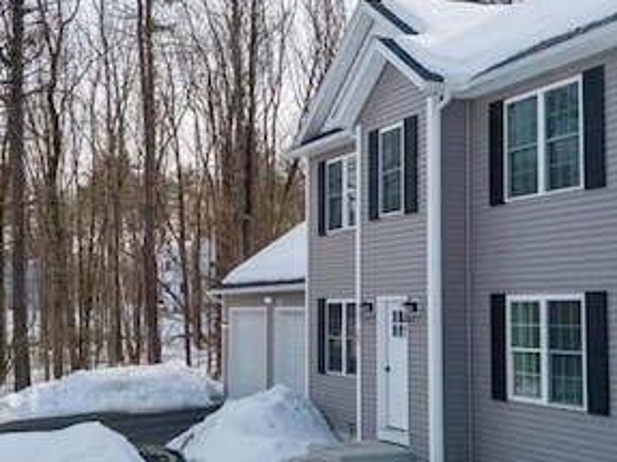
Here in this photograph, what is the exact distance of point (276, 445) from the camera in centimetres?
1311

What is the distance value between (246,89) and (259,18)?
2140 mm

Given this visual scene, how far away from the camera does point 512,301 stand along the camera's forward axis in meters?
10.4

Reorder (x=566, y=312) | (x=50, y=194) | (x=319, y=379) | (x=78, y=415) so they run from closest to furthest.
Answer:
(x=566, y=312) → (x=319, y=379) → (x=78, y=415) → (x=50, y=194)

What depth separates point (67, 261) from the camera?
2876cm

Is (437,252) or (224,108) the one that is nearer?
(437,252)

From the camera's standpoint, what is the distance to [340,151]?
14.6 m

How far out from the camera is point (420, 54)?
1186 cm

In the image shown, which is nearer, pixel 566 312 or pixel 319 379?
pixel 566 312

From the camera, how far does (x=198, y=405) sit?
2055 centimetres

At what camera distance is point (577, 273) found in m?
9.37

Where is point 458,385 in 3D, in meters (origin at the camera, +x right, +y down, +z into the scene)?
(1.83, 1.88, 11.06)

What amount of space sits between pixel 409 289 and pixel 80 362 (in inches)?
725

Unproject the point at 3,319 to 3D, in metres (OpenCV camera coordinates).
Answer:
(-8.86, 2.56, 26.24)

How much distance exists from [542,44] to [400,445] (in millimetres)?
5418

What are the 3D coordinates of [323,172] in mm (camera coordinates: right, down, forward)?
(246, -959, 15216)

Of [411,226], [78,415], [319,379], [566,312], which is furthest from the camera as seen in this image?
[78,415]

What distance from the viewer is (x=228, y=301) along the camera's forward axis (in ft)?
64.2

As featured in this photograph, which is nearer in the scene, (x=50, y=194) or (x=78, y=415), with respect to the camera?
(x=78, y=415)

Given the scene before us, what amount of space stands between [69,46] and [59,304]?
7694mm

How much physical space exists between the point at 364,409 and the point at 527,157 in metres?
4.61

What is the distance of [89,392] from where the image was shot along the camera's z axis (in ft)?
67.3

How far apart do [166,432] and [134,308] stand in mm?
14565
